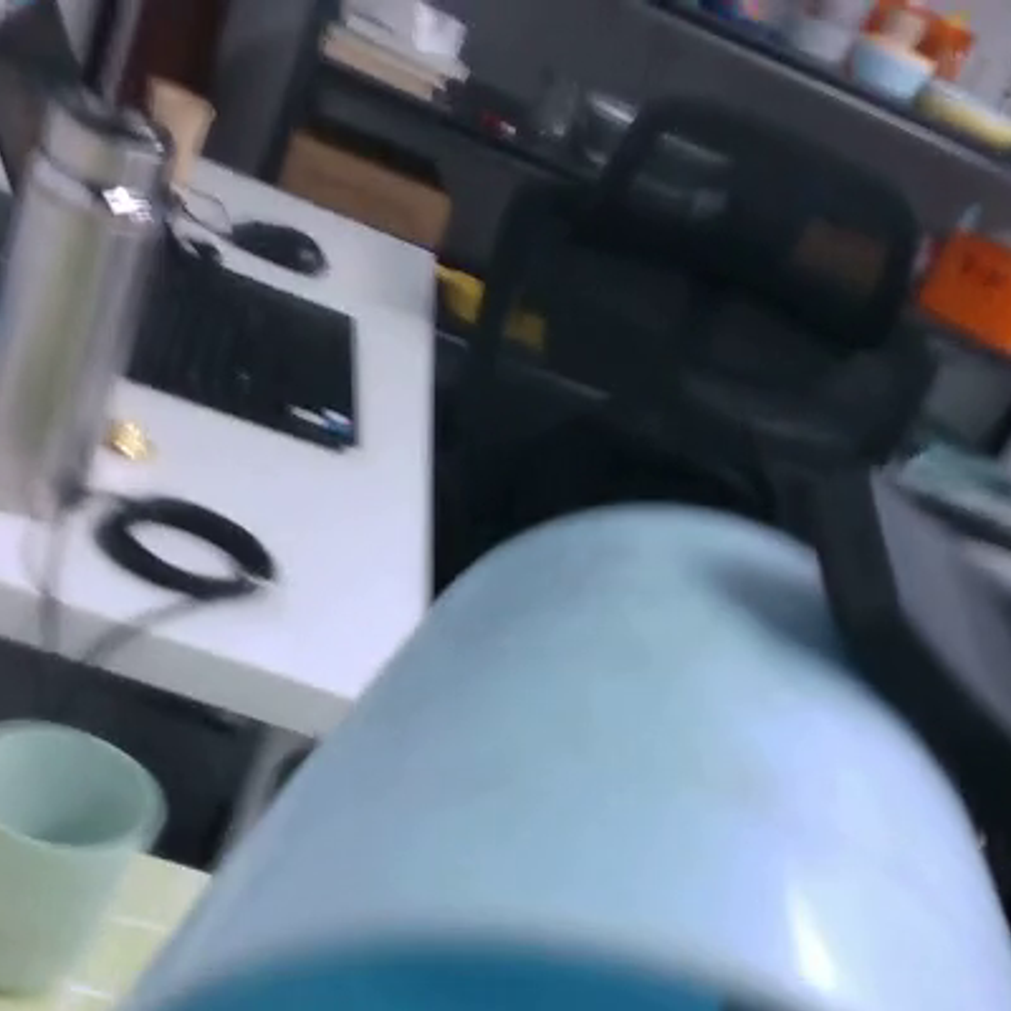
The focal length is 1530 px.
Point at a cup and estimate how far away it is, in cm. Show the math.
Location: (56, 807)
Opposite edges: (44, 989), (62, 726)
Apparent size = √((62 − 44)² + (989 − 726)²) = 264 px
True size ≈ 11.4 cm
Distance from the camera = focal length × true size ÷ apparent size = 1530 × 11.4 ÷ 264 = 66.1 cm
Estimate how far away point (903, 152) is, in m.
3.918
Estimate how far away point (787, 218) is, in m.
2.239
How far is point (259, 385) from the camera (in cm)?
161.2
